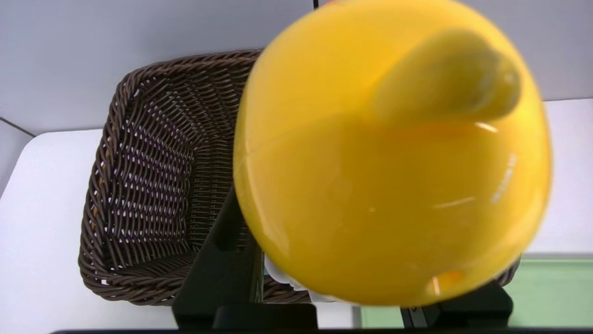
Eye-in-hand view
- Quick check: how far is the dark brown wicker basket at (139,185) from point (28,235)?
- 20.2 centimeters or so.
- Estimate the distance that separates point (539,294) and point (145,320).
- It's about 35.6 centimeters.
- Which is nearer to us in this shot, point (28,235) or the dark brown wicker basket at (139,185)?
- The dark brown wicker basket at (139,185) is closest.
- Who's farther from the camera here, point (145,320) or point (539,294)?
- Point (145,320) is the farther one.
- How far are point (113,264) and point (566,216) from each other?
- Around 39.0 centimeters, point to point.
